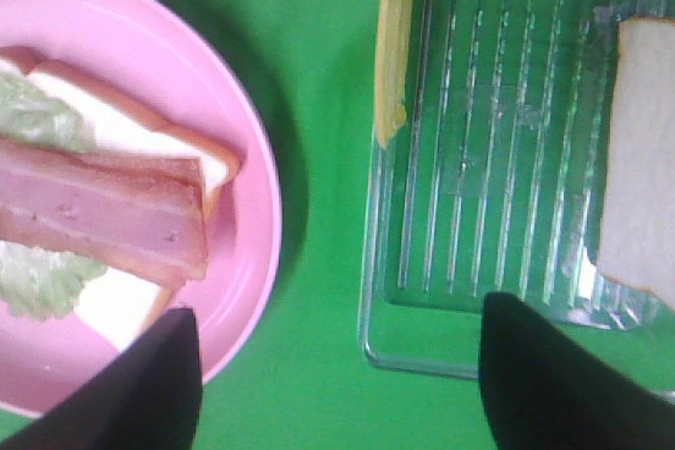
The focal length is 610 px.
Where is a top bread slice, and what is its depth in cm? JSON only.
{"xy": [659, 247], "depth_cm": 22.9}
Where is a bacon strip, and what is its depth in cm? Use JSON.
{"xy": [129, 217], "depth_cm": 27.2}
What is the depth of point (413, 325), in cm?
30.0
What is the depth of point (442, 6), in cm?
27.3
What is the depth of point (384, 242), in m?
0.294
